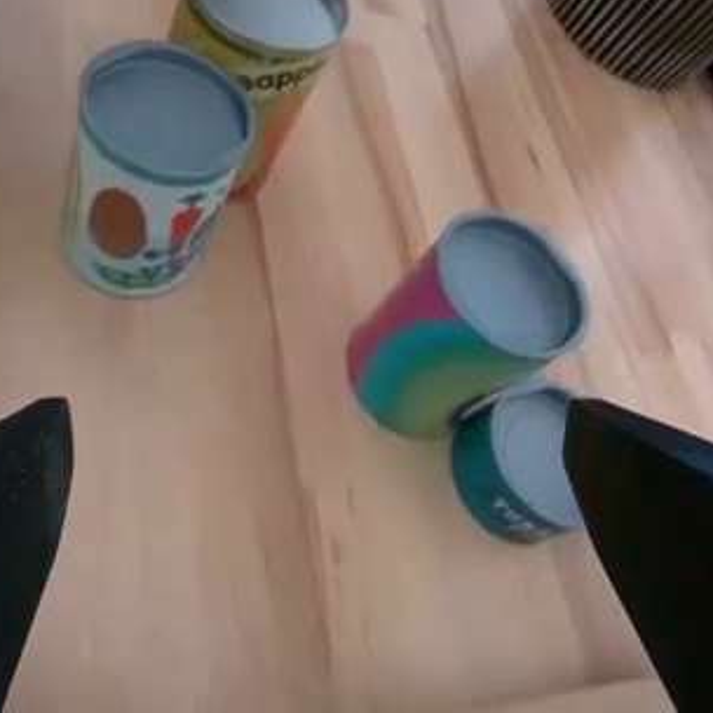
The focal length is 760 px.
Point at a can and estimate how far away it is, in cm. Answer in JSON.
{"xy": [261, 8], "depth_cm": 29.5}
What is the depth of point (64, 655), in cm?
25.0
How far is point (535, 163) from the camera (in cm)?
45.9
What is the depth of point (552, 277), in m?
0.301
